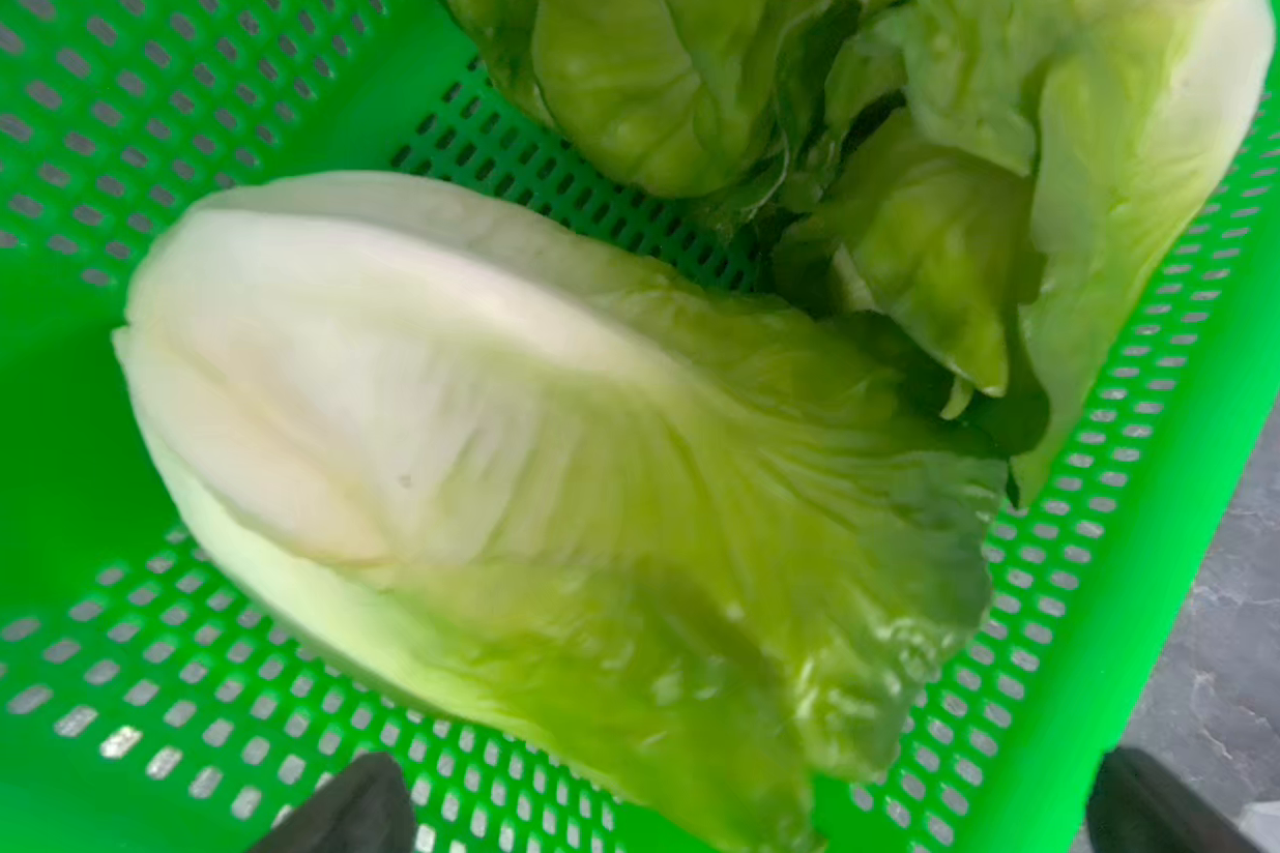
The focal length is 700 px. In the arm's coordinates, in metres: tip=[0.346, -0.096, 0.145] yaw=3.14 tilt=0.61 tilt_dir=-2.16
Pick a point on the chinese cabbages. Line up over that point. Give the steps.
Chinese cabbages: at (540, 452)
Spot straight below the gripper: (663, 694)
Gap right in the image ≈ -0.021 m
Gap up in the image ≈ 0.042 m
Image right, in the arm's axes = (cos(yaw), sin(yaw)) = (cos(3.14), sin(3.14)) = (-1.000, 0.002)
Image up, in the arm's axes = (-sin(yaw), cos(yaw)) = (-0.002, -1.000)
Move = gap right × image right + gap up × image up = -0.021 × (-1.000, 0.002) + 0.042 × (-0.002, -1.000) = (0.021, -0.042) m
Goal = tip + move = (0.346, -0.096) + (0.021, -0.042) = (0.367, -0.138) m
Distance to move = √(0.021² + (-0.042)²) = 0.047 m
Already lined up (within 0.02 m)? 0.047 ≥ 0.02, so no
